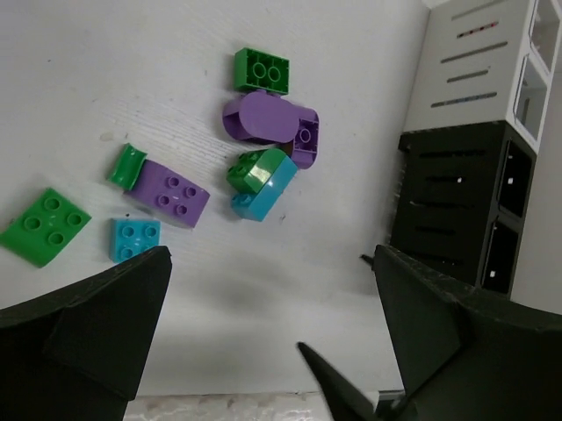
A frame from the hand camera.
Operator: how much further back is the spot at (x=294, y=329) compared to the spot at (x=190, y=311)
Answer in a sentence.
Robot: The spot at (x=294, y=329) is farther by 75 mm.
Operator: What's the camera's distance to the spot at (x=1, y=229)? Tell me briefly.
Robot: 219 mm from the camera.
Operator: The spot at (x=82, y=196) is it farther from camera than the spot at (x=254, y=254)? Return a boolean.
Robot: False
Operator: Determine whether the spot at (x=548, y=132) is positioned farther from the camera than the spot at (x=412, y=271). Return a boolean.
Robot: True
